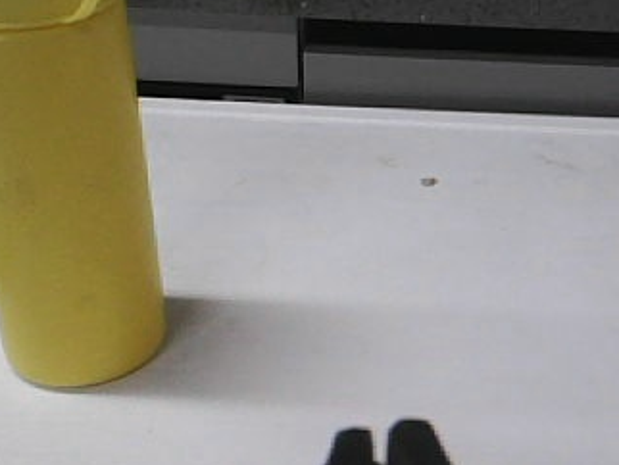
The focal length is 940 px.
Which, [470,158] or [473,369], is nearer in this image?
[473,369]

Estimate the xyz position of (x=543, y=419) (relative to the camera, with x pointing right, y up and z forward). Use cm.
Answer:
(8.7, -7.0, 34.6)

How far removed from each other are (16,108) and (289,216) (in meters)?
0.20

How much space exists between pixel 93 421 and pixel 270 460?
68 millimetres

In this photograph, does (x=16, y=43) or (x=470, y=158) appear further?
(x=470, y=158)

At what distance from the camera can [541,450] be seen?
13.12 inches

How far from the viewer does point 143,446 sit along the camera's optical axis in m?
0.34

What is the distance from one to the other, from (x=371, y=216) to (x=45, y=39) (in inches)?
8.61

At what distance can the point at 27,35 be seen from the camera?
29.1 centimetres

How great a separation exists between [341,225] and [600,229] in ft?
0.42

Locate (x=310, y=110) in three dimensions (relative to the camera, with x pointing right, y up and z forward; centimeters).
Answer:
(0.1, 7.5, 58.2)

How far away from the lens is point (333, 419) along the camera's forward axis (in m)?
0.35

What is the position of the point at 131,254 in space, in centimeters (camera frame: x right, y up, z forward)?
(-6.5, -0.8, 35.2)

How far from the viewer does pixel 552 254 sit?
17.41 inches

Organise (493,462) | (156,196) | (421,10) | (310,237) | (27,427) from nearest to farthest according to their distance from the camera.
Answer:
(493,462) → (27,427) → (310,237) → (156,196) → (421,10)

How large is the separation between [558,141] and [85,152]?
0.31 m

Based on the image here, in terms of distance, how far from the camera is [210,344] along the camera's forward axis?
15.33 inches

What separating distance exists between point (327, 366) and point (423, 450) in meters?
0.27

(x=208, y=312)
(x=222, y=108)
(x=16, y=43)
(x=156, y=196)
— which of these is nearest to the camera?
(x=16, y=43)

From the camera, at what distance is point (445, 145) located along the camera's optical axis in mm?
539

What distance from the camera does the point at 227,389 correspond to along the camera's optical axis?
36.6 cm

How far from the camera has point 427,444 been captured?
0.342 ft

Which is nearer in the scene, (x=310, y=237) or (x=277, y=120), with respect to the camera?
(x=310, y=237)
